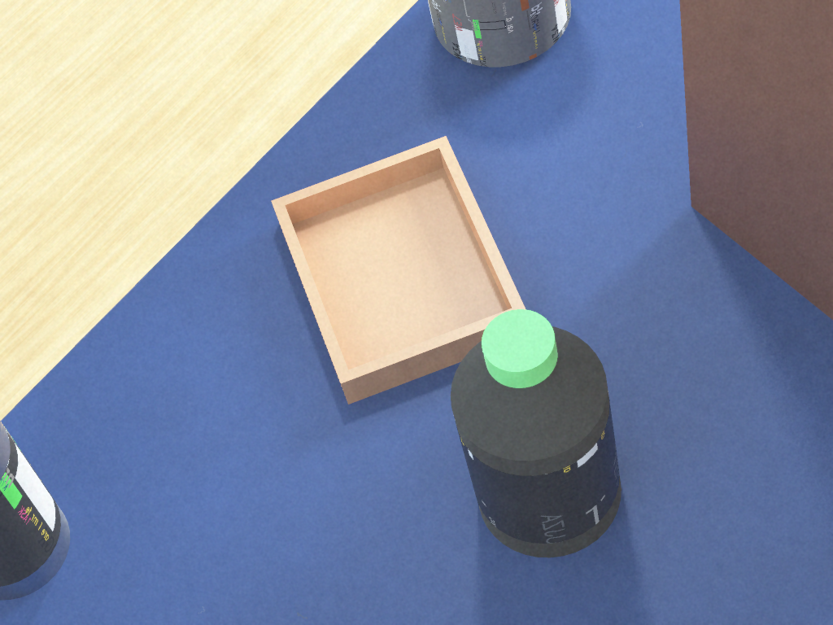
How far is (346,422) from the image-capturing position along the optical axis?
93.4cm

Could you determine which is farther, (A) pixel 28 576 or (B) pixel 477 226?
(B) pixel 477 226

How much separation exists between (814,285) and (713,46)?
13.9 cm

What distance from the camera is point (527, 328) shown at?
78.7 cm

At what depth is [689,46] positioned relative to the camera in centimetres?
86.3

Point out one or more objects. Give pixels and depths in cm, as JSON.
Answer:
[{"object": "bottle", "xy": [538, 435], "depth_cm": 79.7}]

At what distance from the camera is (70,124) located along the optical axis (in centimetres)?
218.3

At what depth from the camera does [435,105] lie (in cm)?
103.2

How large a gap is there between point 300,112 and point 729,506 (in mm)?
1327

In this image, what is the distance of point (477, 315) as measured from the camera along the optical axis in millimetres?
952

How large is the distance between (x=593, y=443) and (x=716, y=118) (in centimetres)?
17.4

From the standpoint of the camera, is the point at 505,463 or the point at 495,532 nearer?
the point at 505,463

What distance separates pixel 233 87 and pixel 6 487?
136.8 centimetres

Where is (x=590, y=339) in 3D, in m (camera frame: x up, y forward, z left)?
(-0.013, 0.939, -0.085)

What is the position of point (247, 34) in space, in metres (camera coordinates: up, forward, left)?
(0.320, 2.215, 0.194)

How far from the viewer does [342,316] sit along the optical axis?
0.964 metres

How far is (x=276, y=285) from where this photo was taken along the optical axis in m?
0.985

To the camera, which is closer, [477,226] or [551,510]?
[551,510]
